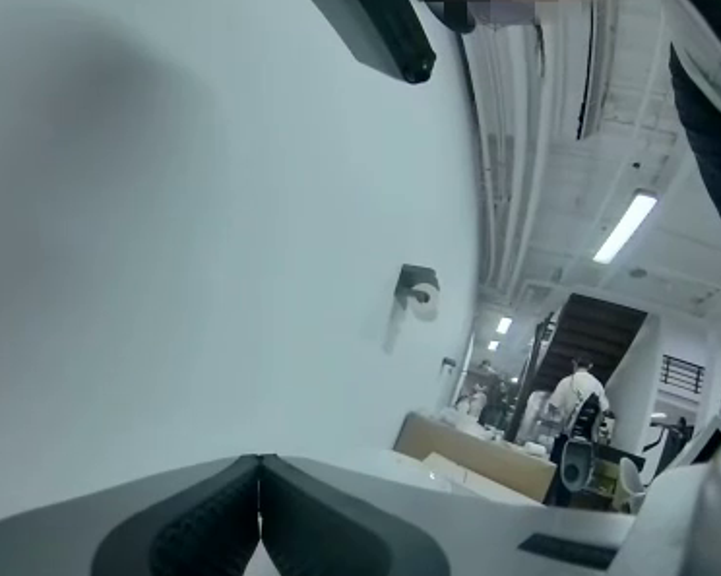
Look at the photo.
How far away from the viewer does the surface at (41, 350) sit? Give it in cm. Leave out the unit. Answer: 13.8
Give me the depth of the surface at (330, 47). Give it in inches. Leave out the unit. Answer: 17.4
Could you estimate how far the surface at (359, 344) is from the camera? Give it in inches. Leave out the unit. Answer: 28.9
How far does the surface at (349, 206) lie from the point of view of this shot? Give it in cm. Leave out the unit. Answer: 56.7
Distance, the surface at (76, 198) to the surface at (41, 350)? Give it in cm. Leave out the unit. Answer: 13.2
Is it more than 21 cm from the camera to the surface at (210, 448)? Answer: Yes
